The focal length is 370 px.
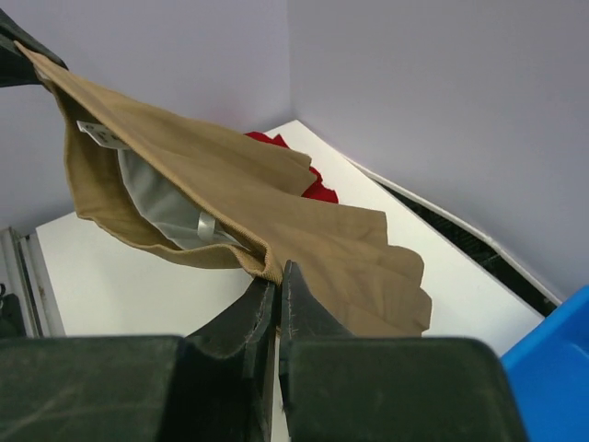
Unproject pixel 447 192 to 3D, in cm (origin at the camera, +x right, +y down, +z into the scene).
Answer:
(32.0, -6.5, 76.7)

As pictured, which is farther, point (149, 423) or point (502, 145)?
point (502, 145)

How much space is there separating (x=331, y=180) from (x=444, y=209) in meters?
0.261

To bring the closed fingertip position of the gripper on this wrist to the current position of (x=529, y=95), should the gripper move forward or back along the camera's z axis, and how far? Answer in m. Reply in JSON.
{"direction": "forward", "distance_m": 0.396}

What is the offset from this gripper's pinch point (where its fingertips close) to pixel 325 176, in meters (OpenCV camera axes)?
(0.075, -0.134, 0.737)

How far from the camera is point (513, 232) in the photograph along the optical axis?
0.686 m

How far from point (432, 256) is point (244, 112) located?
23.93 inches

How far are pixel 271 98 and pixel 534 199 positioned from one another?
2.256ft

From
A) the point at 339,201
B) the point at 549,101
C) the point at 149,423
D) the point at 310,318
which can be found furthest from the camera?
the point at 339,201

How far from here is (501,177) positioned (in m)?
0.651

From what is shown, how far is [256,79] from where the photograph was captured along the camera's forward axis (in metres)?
0.939

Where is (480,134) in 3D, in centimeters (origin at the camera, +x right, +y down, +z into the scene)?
(32.8, -15.8, 64.2)

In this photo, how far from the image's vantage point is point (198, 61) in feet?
2.689

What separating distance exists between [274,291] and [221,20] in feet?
2.763

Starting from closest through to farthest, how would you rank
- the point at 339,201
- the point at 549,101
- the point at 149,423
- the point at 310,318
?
the point at 149,423 < the point at 310,318 < the point at 549,101 < the point at 339,201

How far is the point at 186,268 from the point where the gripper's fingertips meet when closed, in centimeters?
59.3

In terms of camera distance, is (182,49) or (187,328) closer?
(187,328)

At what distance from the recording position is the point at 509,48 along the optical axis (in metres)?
0.537

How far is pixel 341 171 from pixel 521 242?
414 millimetres

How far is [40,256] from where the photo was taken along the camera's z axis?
74.2 centimetres

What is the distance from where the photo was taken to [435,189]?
2.580 feet

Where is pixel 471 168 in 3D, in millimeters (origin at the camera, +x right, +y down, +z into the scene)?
(335, -105, 691)

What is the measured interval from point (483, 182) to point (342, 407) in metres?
0.748

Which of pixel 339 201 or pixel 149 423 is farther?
pixel 339 201

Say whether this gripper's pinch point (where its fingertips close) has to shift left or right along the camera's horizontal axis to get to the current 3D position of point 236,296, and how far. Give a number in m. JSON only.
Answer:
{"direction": "left", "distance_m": 0.103}

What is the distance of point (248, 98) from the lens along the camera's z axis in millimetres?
962

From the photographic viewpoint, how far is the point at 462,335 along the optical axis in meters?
0.617
